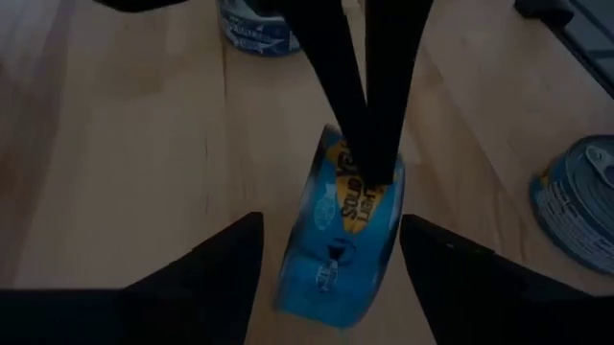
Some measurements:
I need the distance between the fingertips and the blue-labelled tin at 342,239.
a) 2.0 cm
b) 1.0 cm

b

